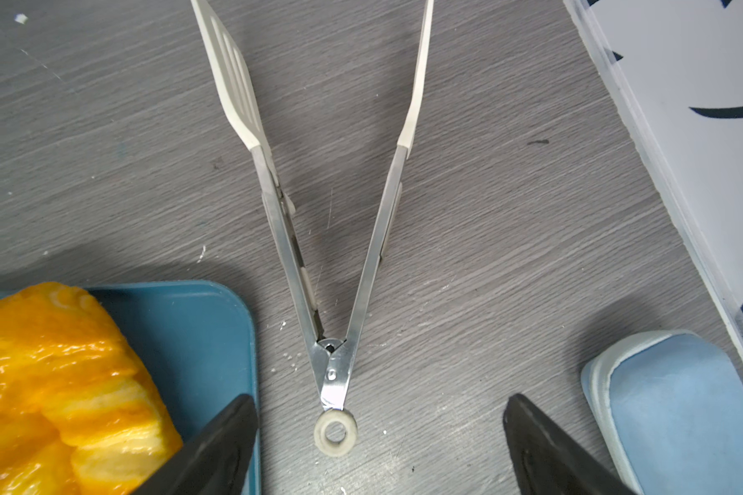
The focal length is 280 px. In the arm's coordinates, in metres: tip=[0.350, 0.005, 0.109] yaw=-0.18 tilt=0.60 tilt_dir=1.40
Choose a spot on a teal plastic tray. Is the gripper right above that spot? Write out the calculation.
Teal plastic tray: pixel (195, 325)
Spot straight below the gripper: (380, 347)
Gap right in the image ≈ -0.120 m
Gap up in the image ≈ 0.016 m
Image right, in the arm's axes = (cos(yaw), sin(yaw)) = (cos(-0.18), sin(-0.18)) = (0.984, -0.179)
Image up, in the arm's axes = (-sin(yaw), cos(yaw)) = (0.179, 0.984)
Move = gap right × image right + gap up × image up = -0.120 × (0.984, -0.179) + 0.016 × (0.179, 0.984) = (-0.115, 0.037) m
Goal = tip + move = (0.350, 0.005) + (-0.115, 0.037) = (0.235, 0.042) m
Length of the move = √((-0.115)² + 0.037²) = 0.121 m
Lined up (within 0.02 m)? 0.121 ≥ 0.02, so no
